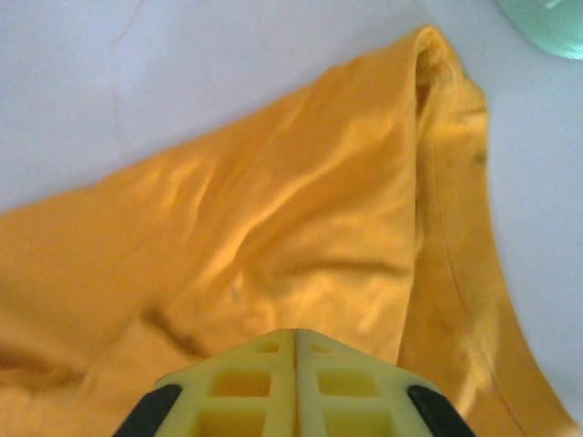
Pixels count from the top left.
The depth of the point at x=292, y=161 is 15.9 cm.
In the real scene, the point at x=83, y=138 and the point at x=491, y=255 are separated by 20.4 cm, point to point.
The z-distance from the camera to the point at x=331, y=164 is 15.5 cm.
In this photo, of the point at x=83, y=138 and the point at x=532, y=384, the one closer to the camera is the point at x=532, y=384.
From where the picture was taken, the point at x=274, y=229 is about 16.5 cm away.
The depth at the point at x=491, y=255 is 14.8 cm.
